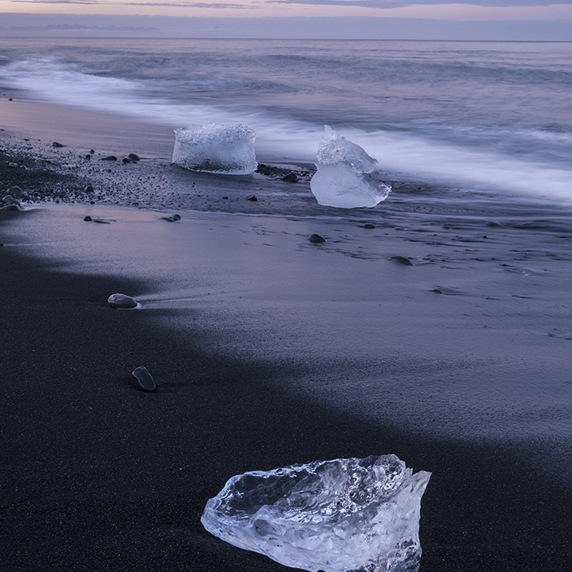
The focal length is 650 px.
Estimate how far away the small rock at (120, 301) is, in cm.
328.5
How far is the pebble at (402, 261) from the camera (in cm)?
441.8
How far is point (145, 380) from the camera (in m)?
2.430
